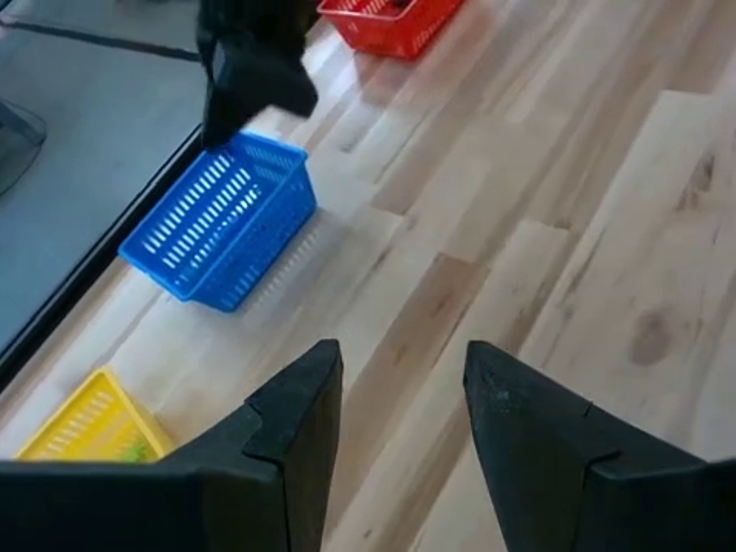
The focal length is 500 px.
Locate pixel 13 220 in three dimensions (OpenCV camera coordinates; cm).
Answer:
(-176.2, -27.8, 243.1)

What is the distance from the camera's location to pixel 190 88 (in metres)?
2.467

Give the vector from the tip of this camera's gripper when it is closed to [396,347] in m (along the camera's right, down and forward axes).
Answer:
(0.011, 0.030, 0.240)

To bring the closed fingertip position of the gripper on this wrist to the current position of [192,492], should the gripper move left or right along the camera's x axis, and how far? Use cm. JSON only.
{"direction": "left", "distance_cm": 2.1}

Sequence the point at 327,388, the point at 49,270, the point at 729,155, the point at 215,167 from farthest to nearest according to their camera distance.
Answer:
the point at 49,270 > the point at 215,167 > the point at 729,155 > the point at 327,388

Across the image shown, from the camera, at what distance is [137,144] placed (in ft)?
7.774

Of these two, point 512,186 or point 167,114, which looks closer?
point 512,186

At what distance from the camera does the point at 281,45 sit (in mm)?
310

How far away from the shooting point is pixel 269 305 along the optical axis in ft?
1.345

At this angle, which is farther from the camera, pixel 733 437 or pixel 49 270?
pixel 49 270

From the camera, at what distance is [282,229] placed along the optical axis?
0.421 meters

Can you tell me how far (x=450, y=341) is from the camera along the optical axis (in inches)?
13.29

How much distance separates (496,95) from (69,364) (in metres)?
0.462

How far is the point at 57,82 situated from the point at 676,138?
3.709 metres

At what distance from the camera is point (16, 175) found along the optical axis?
2655 mm

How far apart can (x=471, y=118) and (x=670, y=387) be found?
26.9 centimetres

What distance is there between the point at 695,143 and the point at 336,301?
0.281 m

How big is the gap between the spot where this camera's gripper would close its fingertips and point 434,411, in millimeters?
220

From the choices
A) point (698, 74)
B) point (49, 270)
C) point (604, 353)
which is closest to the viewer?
point (604, 353)

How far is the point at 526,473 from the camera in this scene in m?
0.075

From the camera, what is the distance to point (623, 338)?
29.9 cm

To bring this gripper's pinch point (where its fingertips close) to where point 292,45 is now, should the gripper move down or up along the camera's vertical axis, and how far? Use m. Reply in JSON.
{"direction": "up", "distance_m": 0.166}

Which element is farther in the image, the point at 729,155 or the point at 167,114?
the point at 167,114

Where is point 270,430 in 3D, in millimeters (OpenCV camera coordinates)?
(-13, 20, 65)

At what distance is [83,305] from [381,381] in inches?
13.24

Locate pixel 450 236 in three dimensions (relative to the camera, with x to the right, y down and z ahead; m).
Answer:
(0.063, -0.030, 0.382)

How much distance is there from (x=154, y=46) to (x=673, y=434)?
10.719 feet
